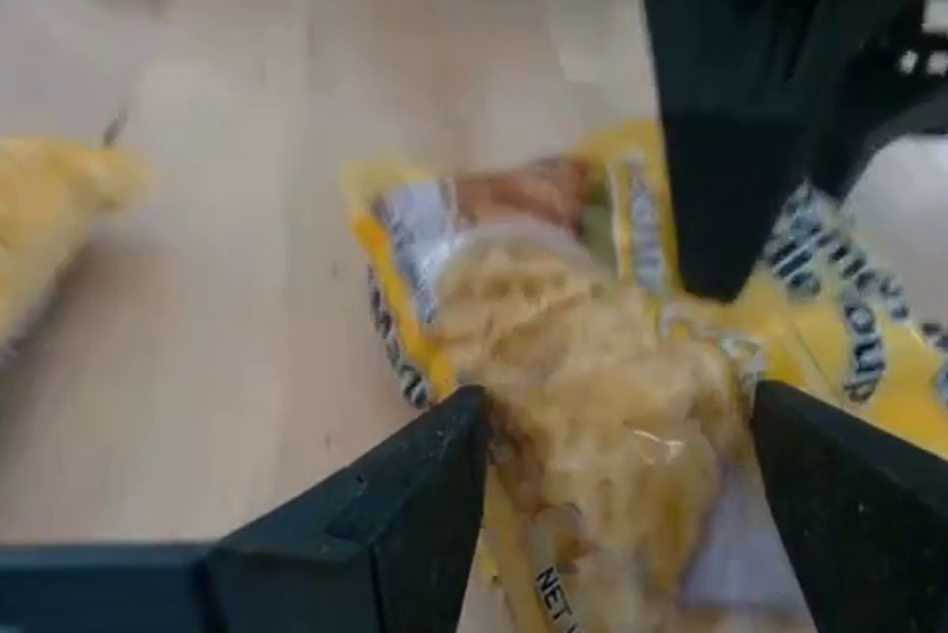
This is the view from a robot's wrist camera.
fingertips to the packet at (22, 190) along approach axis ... 3.2 cm
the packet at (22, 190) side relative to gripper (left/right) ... Left
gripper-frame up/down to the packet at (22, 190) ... 3.5 cm up
